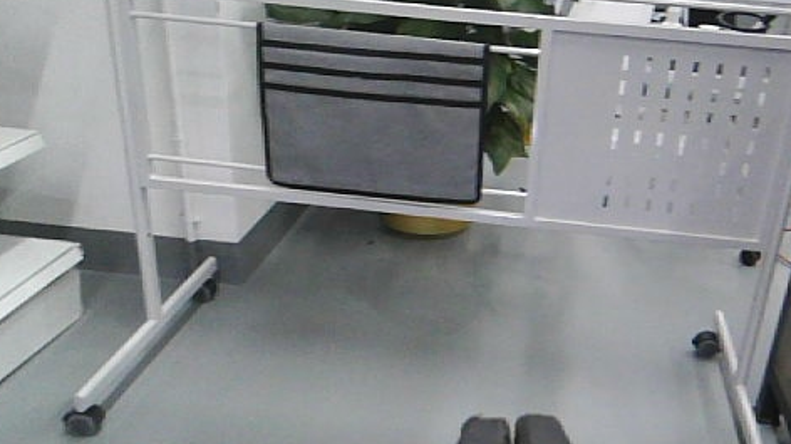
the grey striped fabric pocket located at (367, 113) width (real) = 0.39 meters
